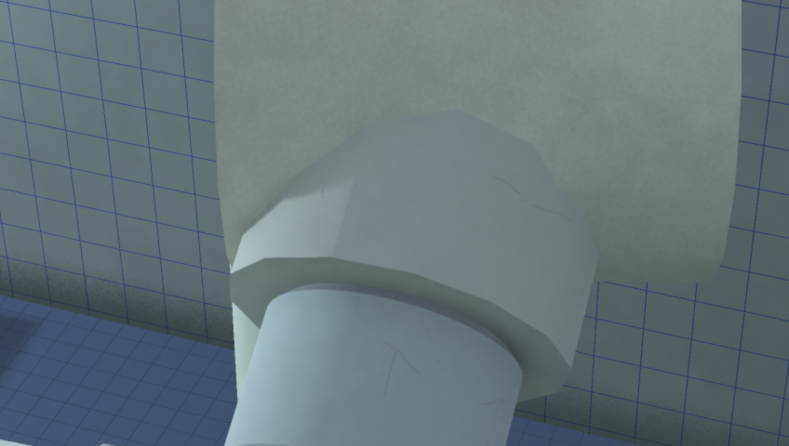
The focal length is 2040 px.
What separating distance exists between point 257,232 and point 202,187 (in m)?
0.898

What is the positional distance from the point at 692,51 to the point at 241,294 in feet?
0.372

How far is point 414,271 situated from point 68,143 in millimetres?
965

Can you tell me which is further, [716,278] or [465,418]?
[716,278]

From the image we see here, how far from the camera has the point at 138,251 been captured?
4.555 ft

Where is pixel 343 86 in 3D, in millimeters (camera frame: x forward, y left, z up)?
(429, 11, 29)

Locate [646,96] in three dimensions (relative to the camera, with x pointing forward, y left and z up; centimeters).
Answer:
(42.8, -5.3, 2.7)

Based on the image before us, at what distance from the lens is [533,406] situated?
4.402 ft

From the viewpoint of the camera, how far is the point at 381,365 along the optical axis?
0.419 metres

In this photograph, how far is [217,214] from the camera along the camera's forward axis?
134.3 centimetres

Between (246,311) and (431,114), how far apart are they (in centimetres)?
7.0

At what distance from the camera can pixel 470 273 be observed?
42.0 cm

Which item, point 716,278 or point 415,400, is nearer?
point 415,400

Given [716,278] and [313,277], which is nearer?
[313,277]

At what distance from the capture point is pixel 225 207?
444 millimetres

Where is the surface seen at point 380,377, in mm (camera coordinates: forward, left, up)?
(418, 3, -32)

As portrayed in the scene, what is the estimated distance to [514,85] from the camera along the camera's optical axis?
42.8cm

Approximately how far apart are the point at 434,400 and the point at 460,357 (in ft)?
0.038

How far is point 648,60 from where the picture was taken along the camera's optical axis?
428 millimetres

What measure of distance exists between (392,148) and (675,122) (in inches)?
2.36

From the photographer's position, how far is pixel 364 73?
0.429m
